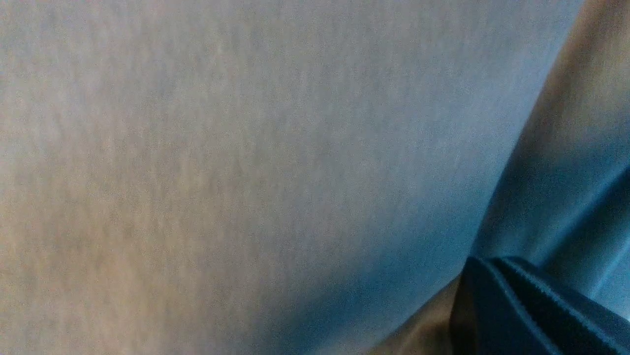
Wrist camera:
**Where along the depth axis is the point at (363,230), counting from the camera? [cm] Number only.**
9.9

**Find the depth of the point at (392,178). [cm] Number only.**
9.8

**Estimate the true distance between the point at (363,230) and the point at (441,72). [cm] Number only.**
3.7

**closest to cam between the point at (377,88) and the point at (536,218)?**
point at (377,88)

